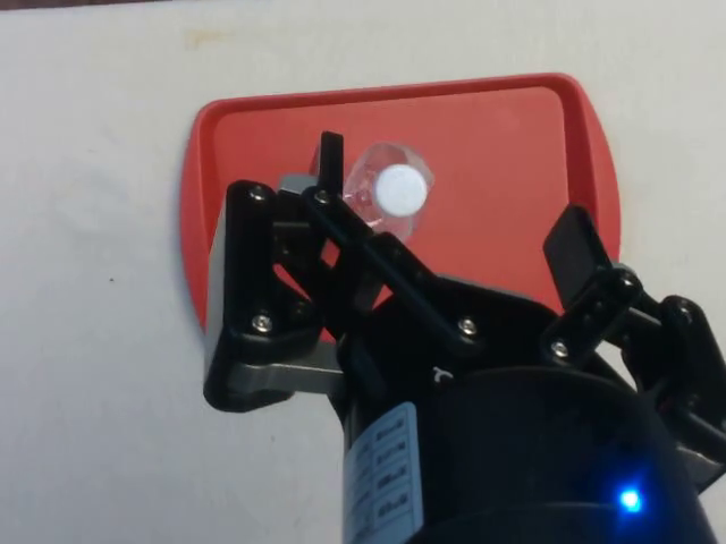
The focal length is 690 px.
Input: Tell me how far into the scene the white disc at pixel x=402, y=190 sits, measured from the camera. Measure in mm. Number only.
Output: 416
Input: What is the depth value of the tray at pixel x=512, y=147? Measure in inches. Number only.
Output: 25.3
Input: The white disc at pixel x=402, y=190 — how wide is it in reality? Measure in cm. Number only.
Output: 3.2
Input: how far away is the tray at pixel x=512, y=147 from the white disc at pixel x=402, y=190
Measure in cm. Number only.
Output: 26.3
